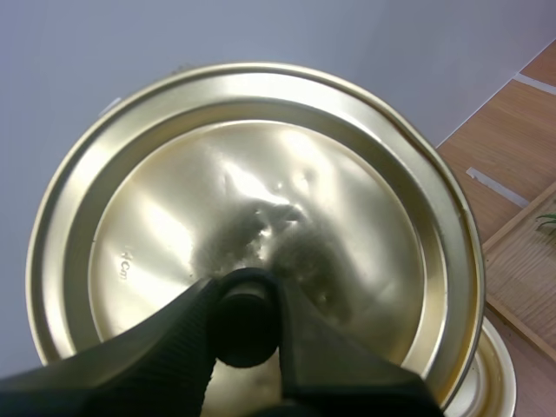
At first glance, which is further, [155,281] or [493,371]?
[493,371]

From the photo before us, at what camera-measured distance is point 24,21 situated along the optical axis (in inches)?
7.37

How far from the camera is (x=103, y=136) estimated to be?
141mm

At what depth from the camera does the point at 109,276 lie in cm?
15.0

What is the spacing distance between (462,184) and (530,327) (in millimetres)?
197

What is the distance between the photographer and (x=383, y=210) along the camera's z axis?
0.484ft

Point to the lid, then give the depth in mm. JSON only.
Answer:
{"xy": [261, 174], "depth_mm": 147}

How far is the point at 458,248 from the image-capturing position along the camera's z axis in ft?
0.458

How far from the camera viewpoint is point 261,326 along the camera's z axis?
0.347 feet

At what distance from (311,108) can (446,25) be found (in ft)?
0.979

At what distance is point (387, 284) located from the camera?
0.147 m

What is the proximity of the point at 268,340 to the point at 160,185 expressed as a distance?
83mm

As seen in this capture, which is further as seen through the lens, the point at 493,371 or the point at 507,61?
the point at 507,61

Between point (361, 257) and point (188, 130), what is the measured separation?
0.093 metres

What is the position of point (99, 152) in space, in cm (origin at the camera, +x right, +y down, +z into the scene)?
(-7.8, -2.3, 14.1)

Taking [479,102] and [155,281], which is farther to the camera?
[479,102]

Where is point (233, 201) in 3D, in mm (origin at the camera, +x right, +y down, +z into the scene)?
(-22, -3, 147)

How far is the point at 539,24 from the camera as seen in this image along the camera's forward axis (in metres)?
0.455
